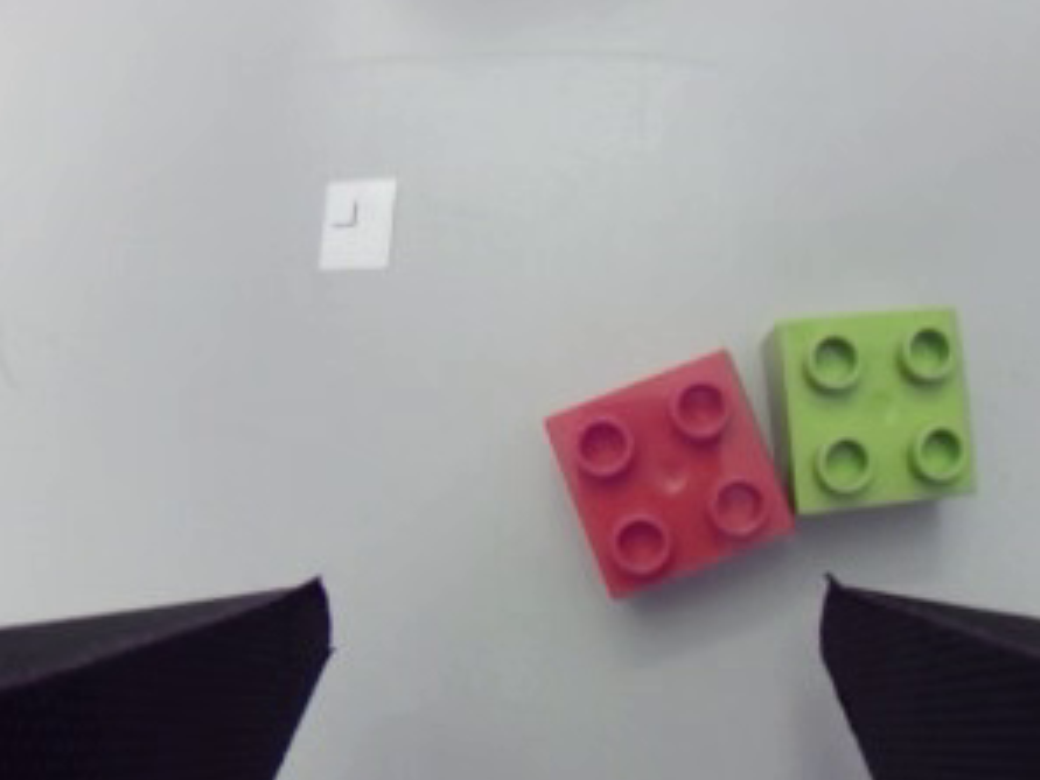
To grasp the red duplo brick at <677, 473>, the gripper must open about 3.1 centimeters.
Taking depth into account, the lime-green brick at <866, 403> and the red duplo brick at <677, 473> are 3.2 centimeters apart.
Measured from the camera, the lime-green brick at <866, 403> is 12.0 centimeters away.
